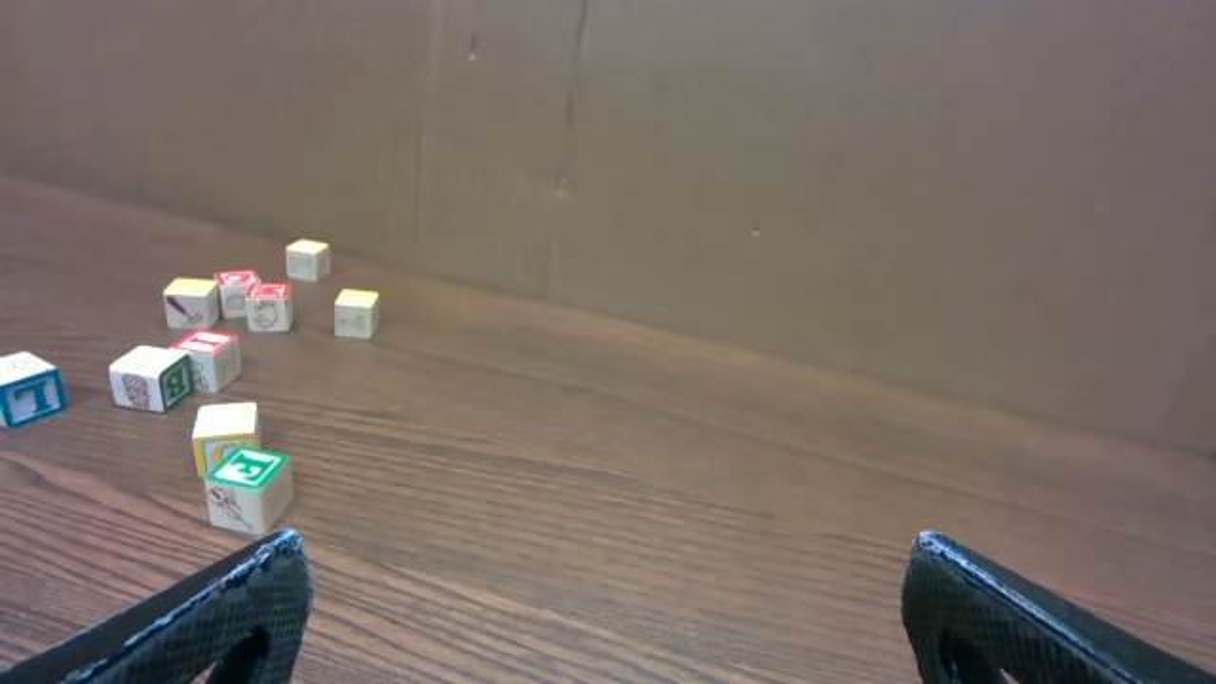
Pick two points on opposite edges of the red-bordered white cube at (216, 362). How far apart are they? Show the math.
Physical size ~ 4.0 cm
Endpoints: (200, 332), (228, 383)
Size in the image = sqrt((228 - 200)**2 + (383 - 332)**2) = 58 px
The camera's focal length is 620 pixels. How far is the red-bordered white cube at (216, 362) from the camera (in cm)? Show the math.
Distance = focal length * physical size / size in the image = 620 * 4.0 / 58 = 42.8 cm
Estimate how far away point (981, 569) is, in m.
0.078
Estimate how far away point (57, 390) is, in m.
0.368
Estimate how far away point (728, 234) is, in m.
0.584
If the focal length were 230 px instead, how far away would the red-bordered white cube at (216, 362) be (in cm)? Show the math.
Distance = focal length * physical size / size in the image = 230 * 4.0 / 58 = 15.9 cm
